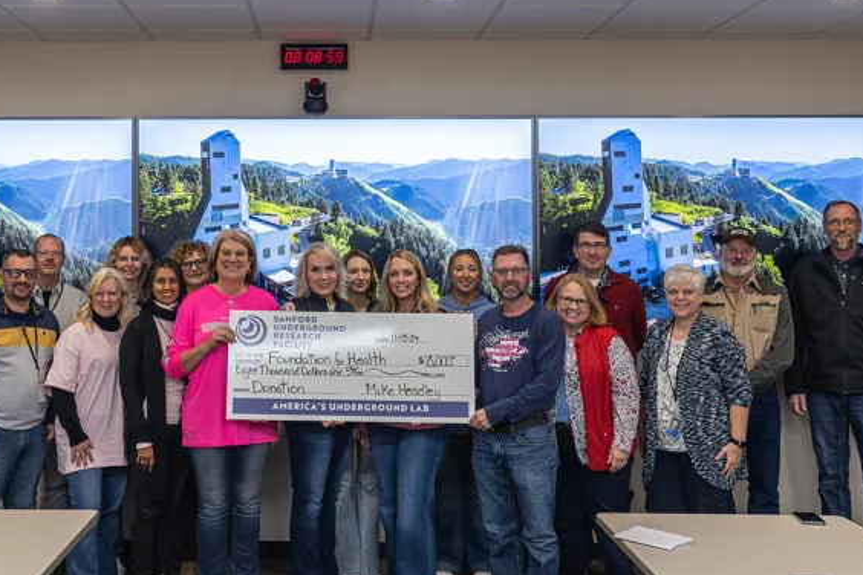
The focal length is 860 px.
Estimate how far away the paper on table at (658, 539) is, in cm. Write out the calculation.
Opposite edges: (620, 531), (685, 545)
Real size ≈ 18.7 cm
Size in pixels = sqrt((685 - 620)^2 + (545 - 531)^2) = 66 px
Depth = focal length * real size / size in pixels = 860 * 18.7 / 66 = 243.7 cm
